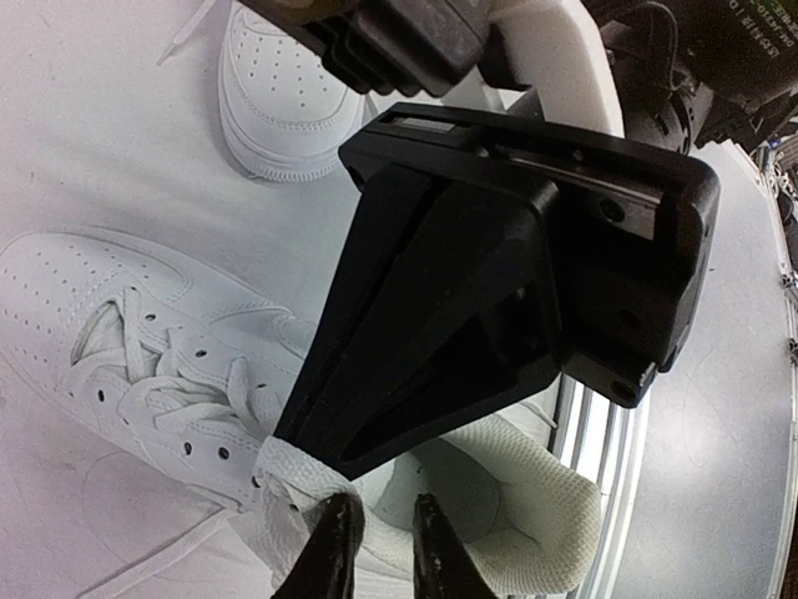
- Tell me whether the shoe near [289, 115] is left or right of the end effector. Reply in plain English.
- Left, no doubt.
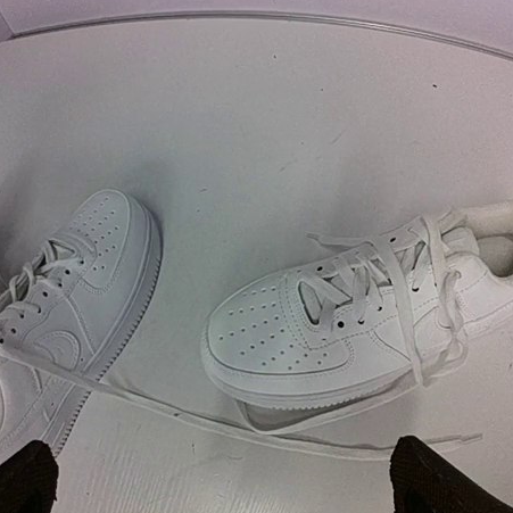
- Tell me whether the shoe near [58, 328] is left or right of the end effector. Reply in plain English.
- Left, no doubt.
